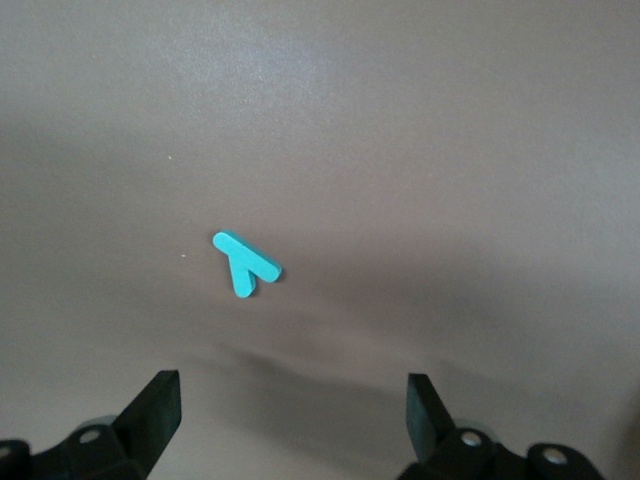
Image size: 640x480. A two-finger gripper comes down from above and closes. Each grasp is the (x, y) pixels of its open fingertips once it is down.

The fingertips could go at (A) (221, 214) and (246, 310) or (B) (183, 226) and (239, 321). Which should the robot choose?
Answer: A

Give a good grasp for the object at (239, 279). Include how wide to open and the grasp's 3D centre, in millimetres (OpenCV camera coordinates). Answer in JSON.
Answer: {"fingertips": [[168, 234], [330, 282]], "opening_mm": 81, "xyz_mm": [-35, 8, 185]}

